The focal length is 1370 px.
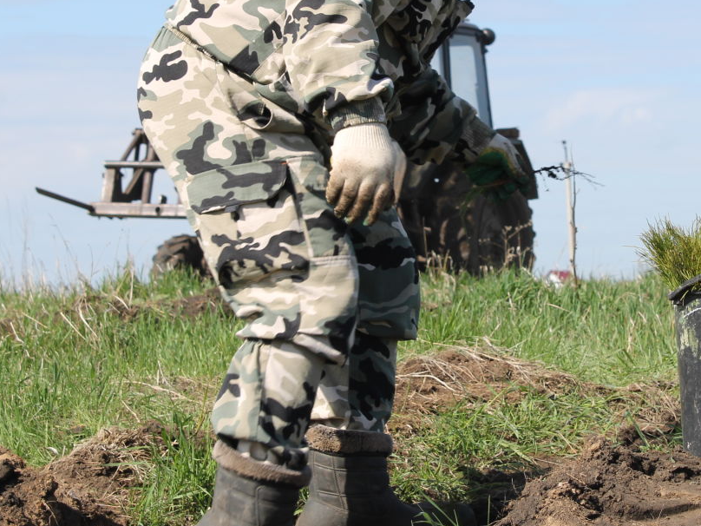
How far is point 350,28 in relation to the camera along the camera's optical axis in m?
2.97

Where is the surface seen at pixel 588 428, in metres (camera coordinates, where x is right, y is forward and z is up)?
(0.79, 4.53, -0.55)

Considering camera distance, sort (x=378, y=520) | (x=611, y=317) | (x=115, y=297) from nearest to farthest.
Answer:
(x=378, y=520), (x=611, y=317), (x=115, y=297)

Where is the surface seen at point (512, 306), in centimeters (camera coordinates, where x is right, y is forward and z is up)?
(81, 680, -22)

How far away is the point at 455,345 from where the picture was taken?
5413 mm

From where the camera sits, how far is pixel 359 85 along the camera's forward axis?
9.69 ft

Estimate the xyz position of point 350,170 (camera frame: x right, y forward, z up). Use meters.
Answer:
(0.00, 2.97, 0.20)

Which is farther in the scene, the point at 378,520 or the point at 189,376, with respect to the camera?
the point at 189,376

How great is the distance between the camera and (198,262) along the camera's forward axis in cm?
1039

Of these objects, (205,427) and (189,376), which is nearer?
(205,427)

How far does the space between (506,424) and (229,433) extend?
147cm

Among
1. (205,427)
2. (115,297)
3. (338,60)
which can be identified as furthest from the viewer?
(115,297)

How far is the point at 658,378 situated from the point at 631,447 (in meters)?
0.97

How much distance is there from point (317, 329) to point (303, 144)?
18.0 inches

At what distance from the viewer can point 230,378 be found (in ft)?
10.8

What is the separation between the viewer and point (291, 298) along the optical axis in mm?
3180

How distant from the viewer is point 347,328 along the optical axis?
3208 millimetres

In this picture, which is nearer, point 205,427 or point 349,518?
point 349,518

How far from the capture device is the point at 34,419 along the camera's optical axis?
175 inches

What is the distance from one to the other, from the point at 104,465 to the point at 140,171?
306 inches

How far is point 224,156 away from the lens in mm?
3249

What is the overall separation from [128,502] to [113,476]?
0.50 feet

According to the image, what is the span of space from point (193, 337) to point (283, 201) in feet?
9.16
